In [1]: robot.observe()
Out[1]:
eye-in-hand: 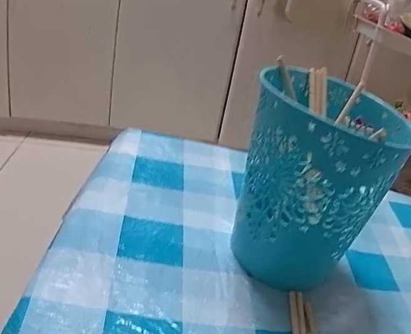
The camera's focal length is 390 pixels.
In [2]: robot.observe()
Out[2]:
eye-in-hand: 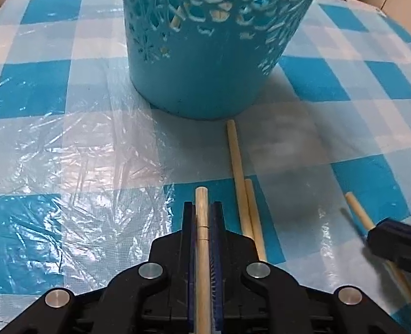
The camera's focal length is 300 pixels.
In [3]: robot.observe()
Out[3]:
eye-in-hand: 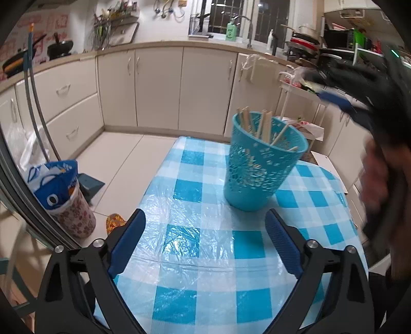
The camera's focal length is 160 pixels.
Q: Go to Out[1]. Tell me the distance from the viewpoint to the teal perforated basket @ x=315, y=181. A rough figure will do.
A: 26 cm
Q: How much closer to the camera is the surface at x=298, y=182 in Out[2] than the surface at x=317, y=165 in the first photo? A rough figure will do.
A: 7 cm
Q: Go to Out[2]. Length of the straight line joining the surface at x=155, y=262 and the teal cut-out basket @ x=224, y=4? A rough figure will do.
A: 10 cm
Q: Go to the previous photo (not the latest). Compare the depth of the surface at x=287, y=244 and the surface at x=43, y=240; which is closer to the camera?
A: the surface at x=43, y=240
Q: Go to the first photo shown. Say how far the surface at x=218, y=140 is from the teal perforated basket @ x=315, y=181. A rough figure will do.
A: 108 cm
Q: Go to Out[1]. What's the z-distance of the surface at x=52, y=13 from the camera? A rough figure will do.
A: 109 cm
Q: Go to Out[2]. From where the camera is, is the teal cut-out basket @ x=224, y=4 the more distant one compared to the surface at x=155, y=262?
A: yep
